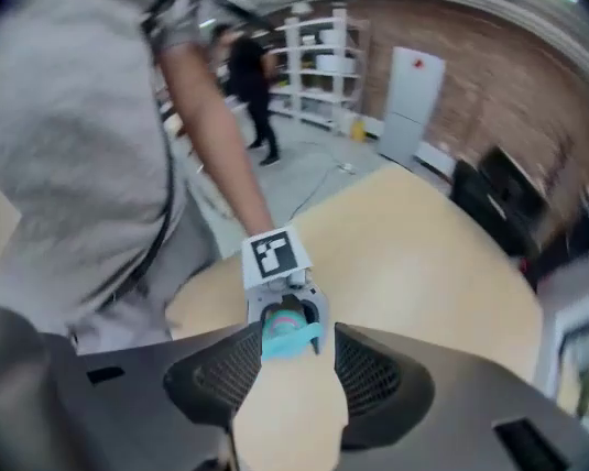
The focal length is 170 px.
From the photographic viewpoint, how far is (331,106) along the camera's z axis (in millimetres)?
2581

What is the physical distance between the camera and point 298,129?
9.015ft

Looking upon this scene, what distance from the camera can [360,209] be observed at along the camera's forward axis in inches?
19.05

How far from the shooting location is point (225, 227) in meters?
1.538

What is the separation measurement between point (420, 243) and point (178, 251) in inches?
24.46

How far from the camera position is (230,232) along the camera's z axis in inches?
59.38

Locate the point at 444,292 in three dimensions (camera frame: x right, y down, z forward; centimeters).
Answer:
(39.6, 14.6, 33.4)

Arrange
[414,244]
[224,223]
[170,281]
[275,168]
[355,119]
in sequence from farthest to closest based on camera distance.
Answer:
[355,119] > [275,168] > [224,223] > [414,244] > [170,281]

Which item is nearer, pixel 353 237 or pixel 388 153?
pixel 353 237

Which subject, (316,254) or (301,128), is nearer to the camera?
(316,254)

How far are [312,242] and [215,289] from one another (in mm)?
258

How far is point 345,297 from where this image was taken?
0.337 m

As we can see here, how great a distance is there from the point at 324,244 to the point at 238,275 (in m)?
0.221

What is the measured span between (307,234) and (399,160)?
2496 mm

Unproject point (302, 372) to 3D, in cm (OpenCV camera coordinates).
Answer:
(1.4, 25.4, 25.3)

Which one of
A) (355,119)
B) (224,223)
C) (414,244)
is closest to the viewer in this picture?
(414,244)

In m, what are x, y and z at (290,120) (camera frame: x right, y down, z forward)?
(-0.095, -2.349, 3.028)

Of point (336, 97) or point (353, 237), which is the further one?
point (336, 97)

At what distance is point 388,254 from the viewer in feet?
1.300

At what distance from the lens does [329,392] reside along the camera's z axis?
232 mm

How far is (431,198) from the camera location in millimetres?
533

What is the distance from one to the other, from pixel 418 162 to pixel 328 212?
9.359 feet

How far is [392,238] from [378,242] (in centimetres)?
5.3
